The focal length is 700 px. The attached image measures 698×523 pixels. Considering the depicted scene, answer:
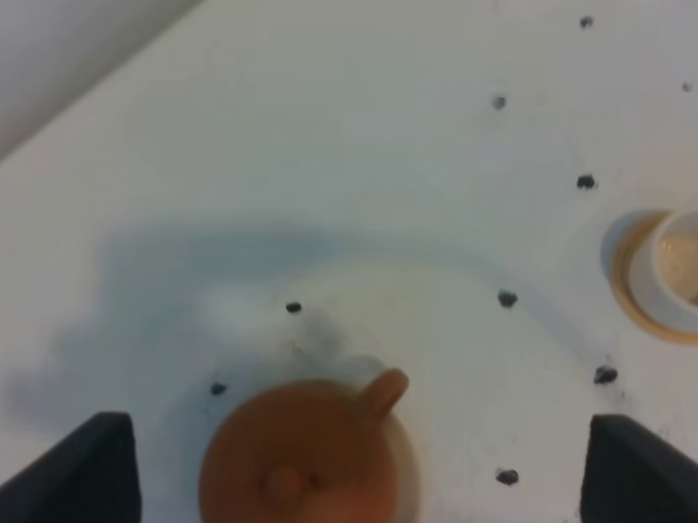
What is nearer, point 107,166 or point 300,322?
point 300,322

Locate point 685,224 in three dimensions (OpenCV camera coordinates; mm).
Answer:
(166, -18, 349)

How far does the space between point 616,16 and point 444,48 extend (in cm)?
10.4

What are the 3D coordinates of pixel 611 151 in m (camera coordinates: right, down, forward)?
(0.147, -0.062, 0.396)

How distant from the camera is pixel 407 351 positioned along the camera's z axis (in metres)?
0.37

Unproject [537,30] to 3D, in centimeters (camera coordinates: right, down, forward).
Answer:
(11.4, -13.9, 42.7)

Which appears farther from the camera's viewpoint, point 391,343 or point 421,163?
point 421,163

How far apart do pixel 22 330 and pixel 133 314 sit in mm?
63

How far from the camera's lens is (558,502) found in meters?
0.34

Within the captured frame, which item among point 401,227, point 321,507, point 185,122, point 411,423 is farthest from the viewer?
point 185,122

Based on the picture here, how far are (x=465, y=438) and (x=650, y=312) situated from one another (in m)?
0.11

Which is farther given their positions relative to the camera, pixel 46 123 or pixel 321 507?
pixel 46 123

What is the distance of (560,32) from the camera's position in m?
0.42

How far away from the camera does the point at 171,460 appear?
0.36 metres

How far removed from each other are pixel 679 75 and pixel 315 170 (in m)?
0.22

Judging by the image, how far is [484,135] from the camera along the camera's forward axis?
407 millimetres

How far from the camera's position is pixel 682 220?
344 millimetres

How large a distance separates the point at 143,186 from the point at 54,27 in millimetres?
128

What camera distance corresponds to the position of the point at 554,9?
43.0cm

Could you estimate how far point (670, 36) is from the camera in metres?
0.42

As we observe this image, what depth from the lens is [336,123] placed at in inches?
16.46

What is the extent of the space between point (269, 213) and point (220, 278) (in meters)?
0.05

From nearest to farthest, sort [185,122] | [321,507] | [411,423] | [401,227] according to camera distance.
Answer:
[321,507] < [411,423] < [401,227] < [185,122]
